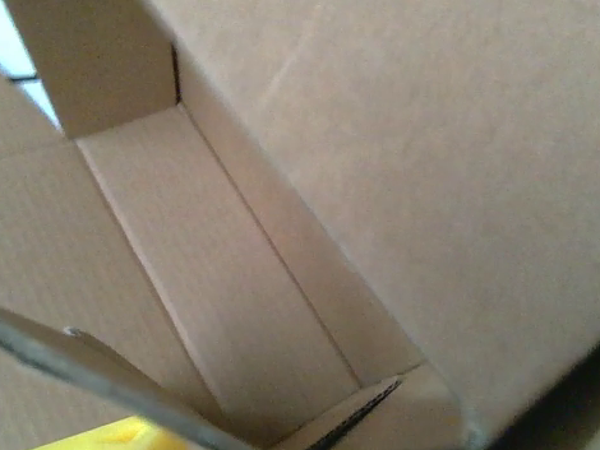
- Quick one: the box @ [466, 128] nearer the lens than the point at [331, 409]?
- yes
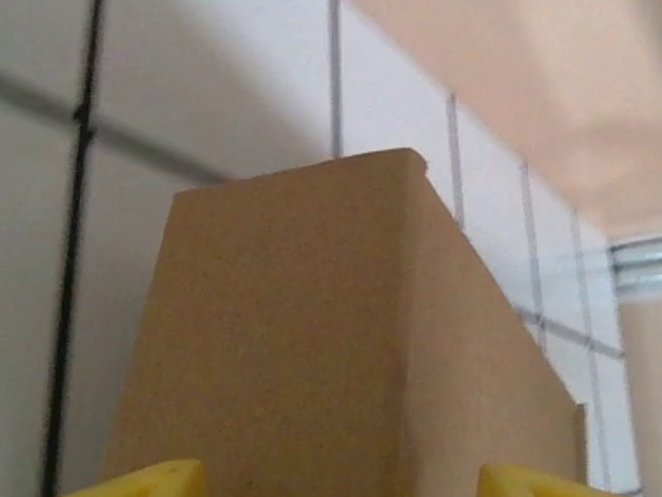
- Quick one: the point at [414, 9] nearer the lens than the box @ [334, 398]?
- no
